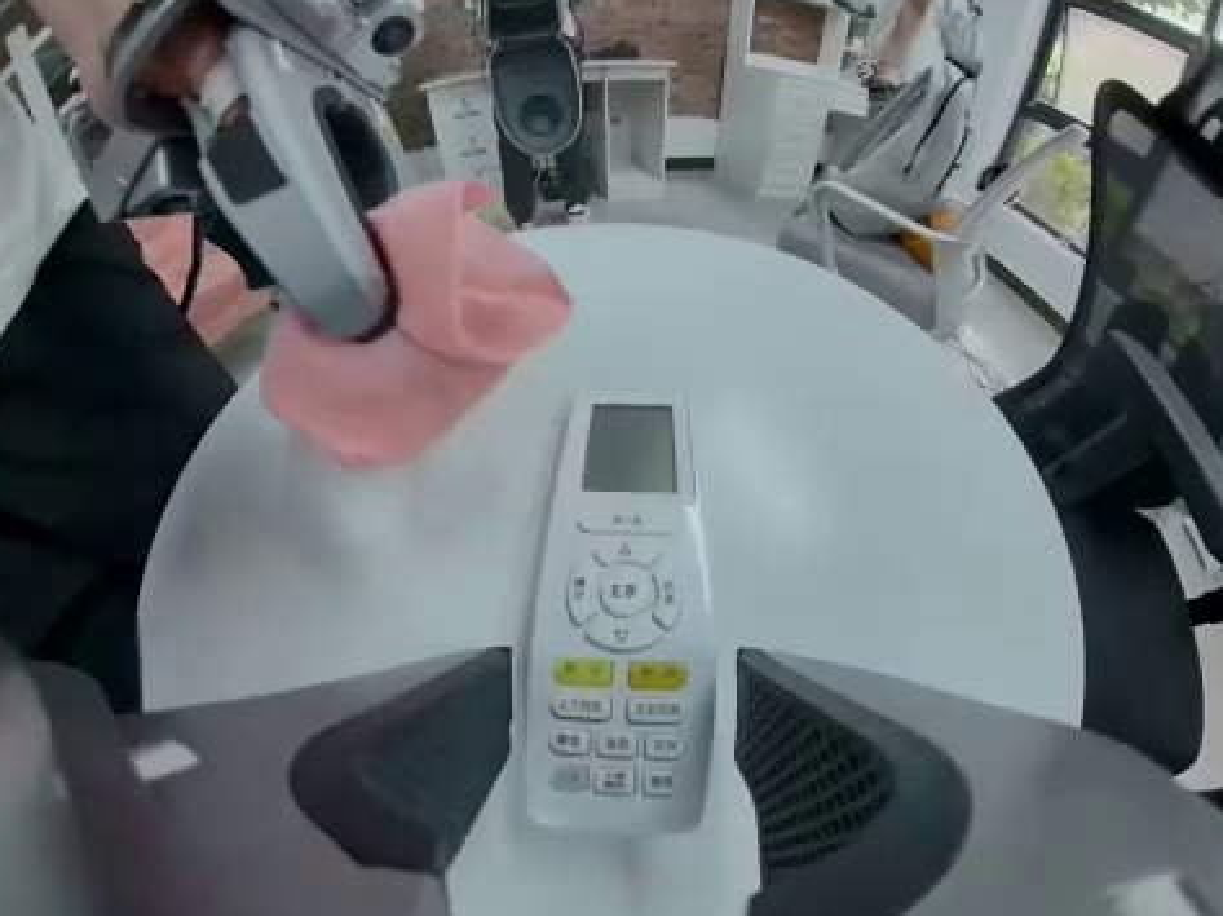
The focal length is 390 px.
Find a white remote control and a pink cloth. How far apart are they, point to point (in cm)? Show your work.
White remote control: pixel (621, 661), depth ≈ 10.0 cm
Pink cloth: pixel (479, 298), depth ≈ 10.5 cm
Gap in the image plane ≈ 11.0 cm
Depth gap = 10.5 - 10.0 = 0.5 cm
Distance = √(gap in the image plane² + depth gap²) = √(11.0² + 0.5²) = 11.0 cm
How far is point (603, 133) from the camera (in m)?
1.57
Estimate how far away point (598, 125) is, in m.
1.54
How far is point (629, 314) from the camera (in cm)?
22.1
